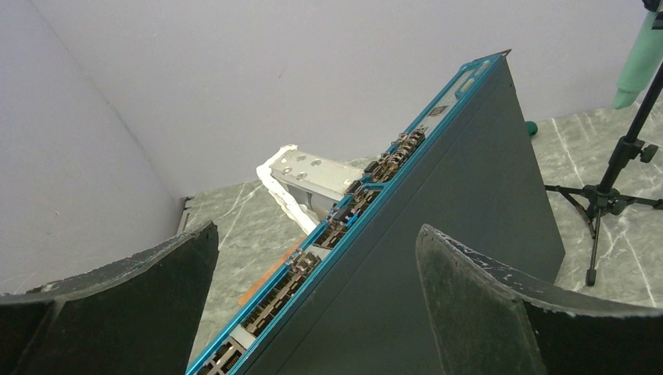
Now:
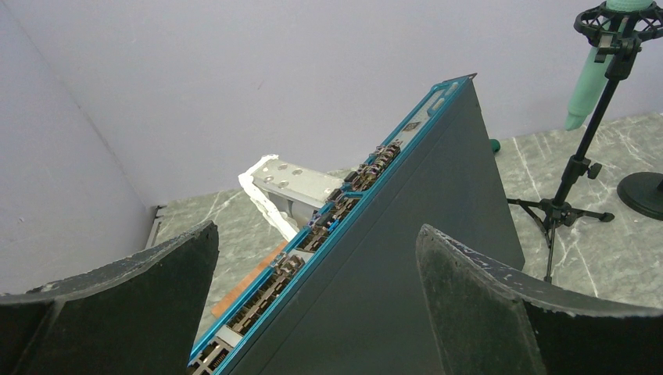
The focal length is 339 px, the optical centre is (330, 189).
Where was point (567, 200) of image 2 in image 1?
[614, 186]
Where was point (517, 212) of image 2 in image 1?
[557, 199]
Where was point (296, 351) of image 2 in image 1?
[313, 353]
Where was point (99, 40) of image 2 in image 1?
[122, 35]
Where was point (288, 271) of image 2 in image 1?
[304, 269]
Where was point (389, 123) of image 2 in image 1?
[416, 107]
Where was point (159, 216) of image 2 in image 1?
[187, 207]
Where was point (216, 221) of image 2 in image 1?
[242, 212]
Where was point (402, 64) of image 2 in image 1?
[429, 44]
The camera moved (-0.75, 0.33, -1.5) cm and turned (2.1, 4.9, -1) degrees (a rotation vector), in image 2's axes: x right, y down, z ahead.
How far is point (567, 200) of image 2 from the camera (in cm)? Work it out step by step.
Match in image 1: (614, 186)
Lens distortion: small
Without the rotation = (614, 186) rotated by (-2.1, -4.9, 1) degrees = (568, 203)
Shift in y = 203 − 200 = 3 px, too small to triangulate
Depth by eye ≈ 59.5 cm
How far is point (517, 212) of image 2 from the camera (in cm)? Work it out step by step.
Match in image 1: (557, 199)
Lens distortion: small
Without the rotation = (557, 199) rotated by (-2.1, -4.9, 1) degrees = (517, 214)
Shift in y = 214 − 212 = 2 px, too small to triangulate
Depth by eye ≈ 59.2 cm
